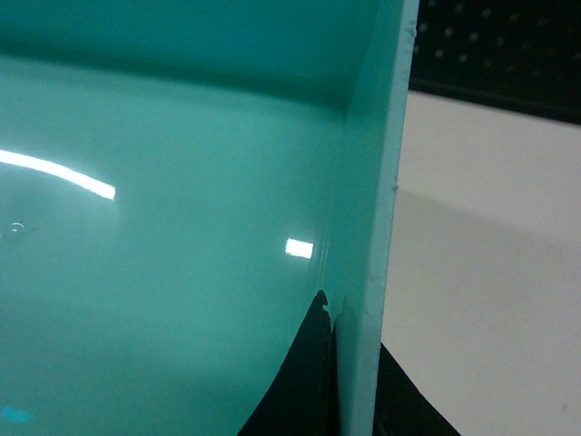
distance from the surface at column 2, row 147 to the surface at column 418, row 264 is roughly 235 mm
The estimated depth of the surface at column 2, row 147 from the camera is 184 mm.
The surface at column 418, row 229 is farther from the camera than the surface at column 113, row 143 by 45 mm.
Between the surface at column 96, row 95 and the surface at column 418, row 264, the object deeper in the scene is the surface at column 418, row 264.
